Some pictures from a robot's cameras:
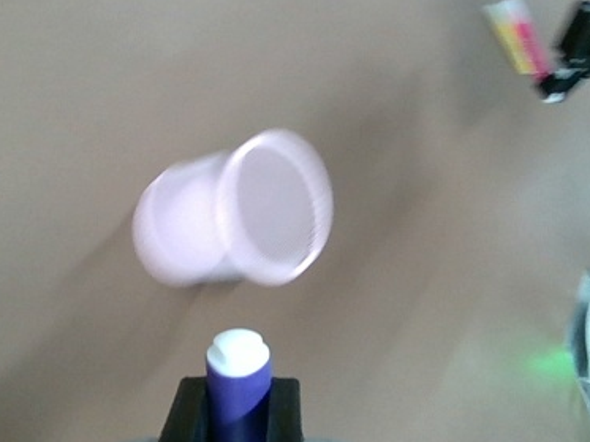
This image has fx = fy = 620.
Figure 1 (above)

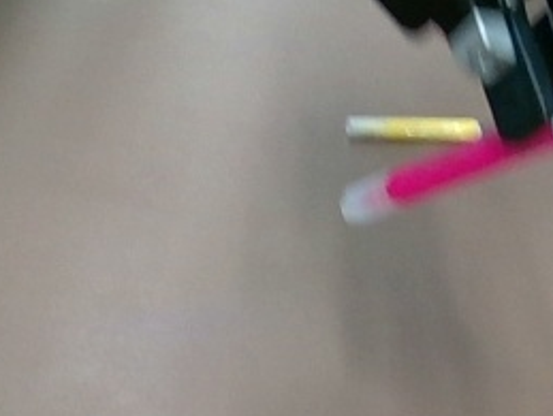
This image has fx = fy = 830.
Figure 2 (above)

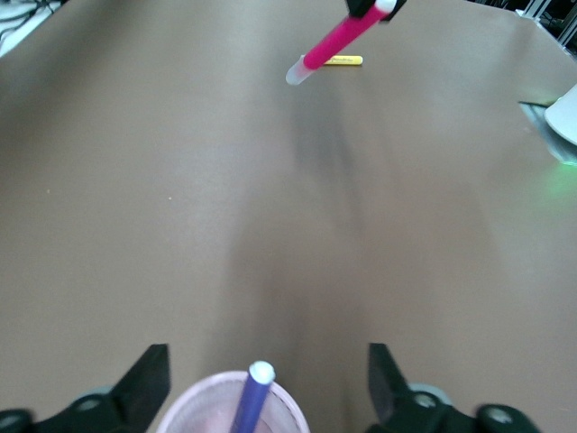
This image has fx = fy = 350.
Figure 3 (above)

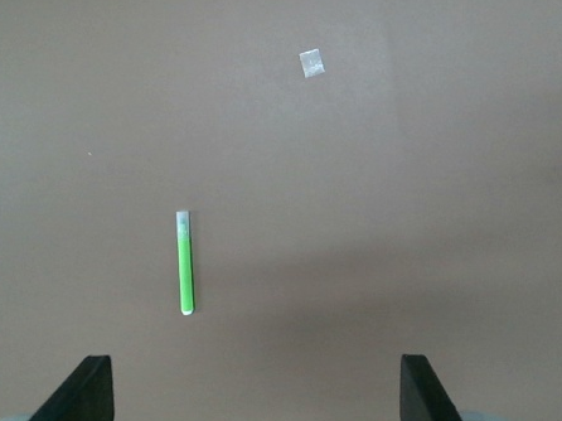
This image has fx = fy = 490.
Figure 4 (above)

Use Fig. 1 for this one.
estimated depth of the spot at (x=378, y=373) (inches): 23.6
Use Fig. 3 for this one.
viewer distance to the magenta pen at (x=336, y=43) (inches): 12.3
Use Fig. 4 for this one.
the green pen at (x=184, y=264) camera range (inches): 24.5
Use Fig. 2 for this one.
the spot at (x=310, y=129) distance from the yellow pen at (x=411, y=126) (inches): 3.9
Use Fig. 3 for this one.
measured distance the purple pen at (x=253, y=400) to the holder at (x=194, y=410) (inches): 2.9
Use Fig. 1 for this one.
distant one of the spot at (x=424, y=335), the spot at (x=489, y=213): spot at (x=489, y=213)
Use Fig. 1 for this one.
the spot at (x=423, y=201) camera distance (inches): 27.4
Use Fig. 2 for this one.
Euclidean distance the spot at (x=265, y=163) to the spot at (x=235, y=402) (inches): 10.6
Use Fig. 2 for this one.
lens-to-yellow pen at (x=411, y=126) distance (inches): 31.1
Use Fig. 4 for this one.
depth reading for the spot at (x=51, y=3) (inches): 23.6
